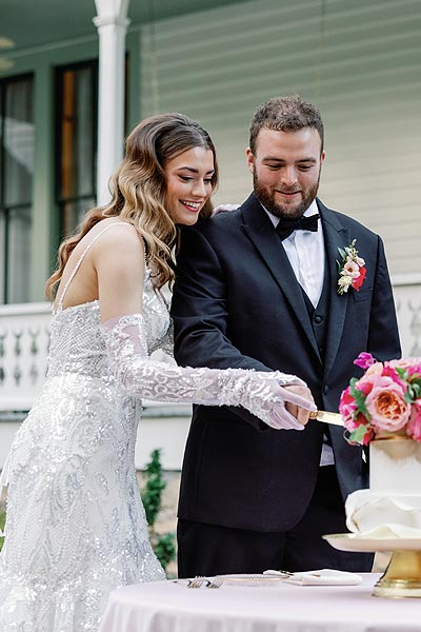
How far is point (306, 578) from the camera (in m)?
3.330
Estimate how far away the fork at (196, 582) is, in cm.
327.7
